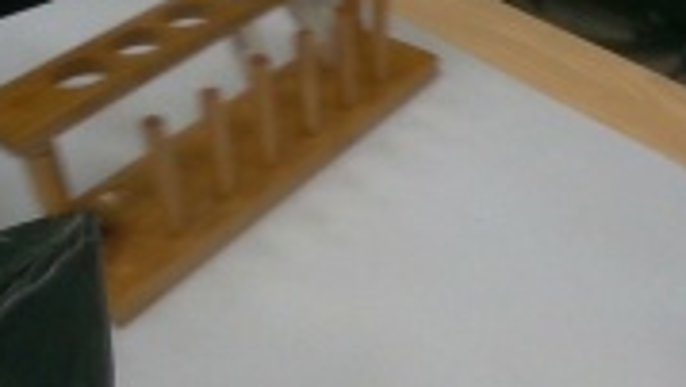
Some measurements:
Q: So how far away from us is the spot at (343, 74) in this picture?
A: Depth: 0.430 meters.
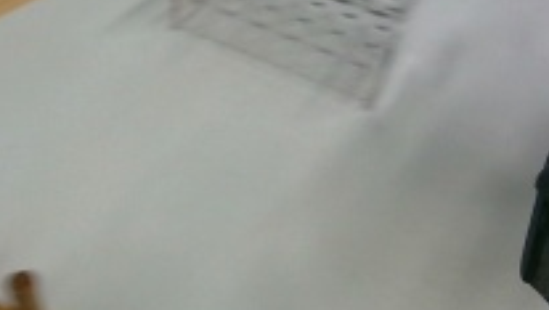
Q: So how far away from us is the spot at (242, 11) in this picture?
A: Depth: 0.389 meters.
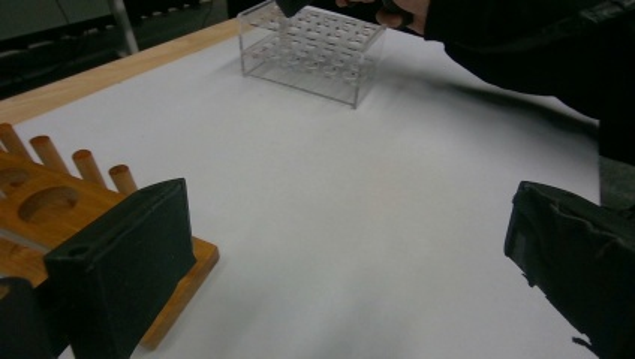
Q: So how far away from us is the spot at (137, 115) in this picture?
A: Depth: 0.339 meters.
